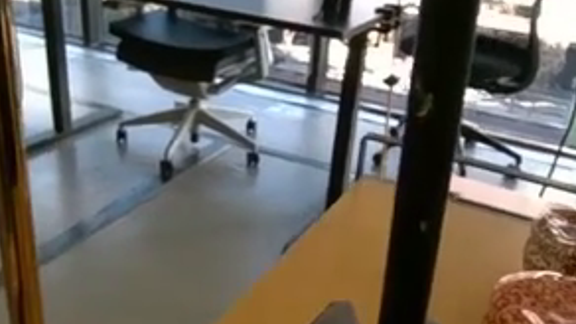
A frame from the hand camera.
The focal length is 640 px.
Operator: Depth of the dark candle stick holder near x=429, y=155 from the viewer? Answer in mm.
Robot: 70 mm
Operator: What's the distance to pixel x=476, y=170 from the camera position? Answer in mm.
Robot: 2903 mm
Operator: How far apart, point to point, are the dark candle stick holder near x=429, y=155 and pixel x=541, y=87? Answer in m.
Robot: 3.457 m
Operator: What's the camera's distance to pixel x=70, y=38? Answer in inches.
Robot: 158.6 in
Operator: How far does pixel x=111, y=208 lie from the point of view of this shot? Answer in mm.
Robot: 2412 mm
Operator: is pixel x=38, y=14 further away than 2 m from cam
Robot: yep
